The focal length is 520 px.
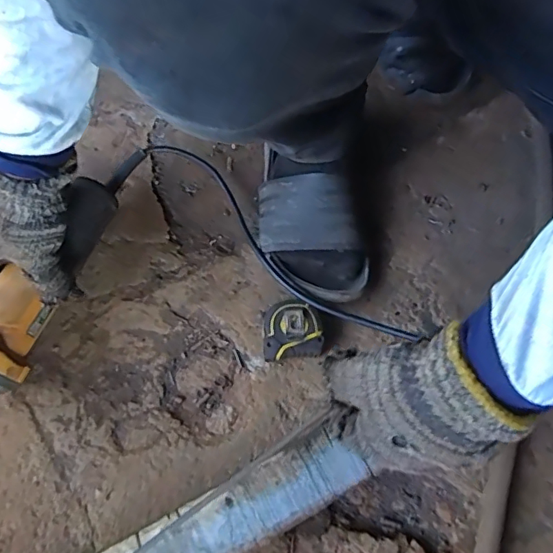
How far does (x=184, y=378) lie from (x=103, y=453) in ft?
0.325

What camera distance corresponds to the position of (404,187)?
23.67 inches

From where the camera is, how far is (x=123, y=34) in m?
0.177

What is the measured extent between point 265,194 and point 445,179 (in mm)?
220

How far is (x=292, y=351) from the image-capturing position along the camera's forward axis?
502mm

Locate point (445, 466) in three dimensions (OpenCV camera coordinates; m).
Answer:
(0.108, 0.121, 0.334)

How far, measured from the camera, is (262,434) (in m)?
0.495

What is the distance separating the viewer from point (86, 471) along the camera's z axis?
1.579 feet

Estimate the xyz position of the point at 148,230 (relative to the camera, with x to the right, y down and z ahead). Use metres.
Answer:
(-0.142, -0.051, 0.569)

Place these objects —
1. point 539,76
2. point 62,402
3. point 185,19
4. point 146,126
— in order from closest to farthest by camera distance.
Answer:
point 185,19
point 539,76
point 62,402
point 146,126

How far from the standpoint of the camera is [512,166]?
0.603 m

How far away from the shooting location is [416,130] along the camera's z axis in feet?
2.053

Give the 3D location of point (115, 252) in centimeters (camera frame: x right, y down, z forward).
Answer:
(-17.4, -2.6, 55.6)

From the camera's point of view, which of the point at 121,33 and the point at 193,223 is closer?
the point at 121,33

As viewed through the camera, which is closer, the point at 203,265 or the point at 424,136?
the point at 203,265

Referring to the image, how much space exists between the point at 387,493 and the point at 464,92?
47.1cm

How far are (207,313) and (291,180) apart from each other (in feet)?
0.535

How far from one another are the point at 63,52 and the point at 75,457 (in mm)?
351

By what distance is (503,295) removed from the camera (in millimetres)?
300

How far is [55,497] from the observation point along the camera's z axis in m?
0.473

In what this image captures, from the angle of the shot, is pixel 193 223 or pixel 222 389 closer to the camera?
pixel 222 389

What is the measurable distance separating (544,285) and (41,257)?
38.2 cm

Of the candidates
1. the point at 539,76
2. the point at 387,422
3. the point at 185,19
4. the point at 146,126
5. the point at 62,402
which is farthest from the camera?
the point at 146,126
